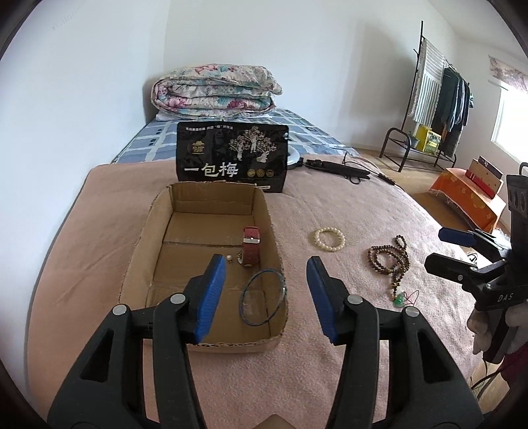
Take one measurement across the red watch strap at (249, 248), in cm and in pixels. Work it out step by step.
Physical span ≈ 5.3 cm
Endpoints: (249, 266), (250, 226)
Apparent span = √((250 - 249)² + (266 - 226)²) = 40 px
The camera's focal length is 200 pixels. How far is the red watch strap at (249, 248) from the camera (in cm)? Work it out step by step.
Depth = focal length × physical span / apparent span = 200 × 5.3 / 40 = 26.5 cm
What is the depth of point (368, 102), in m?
1.702
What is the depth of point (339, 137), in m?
1.905
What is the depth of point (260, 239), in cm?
30.7
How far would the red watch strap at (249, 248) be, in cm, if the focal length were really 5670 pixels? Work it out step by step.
Depth = focal length × physical span / apparent span = 5670 × 5.3 / 40 = 751.3 cm
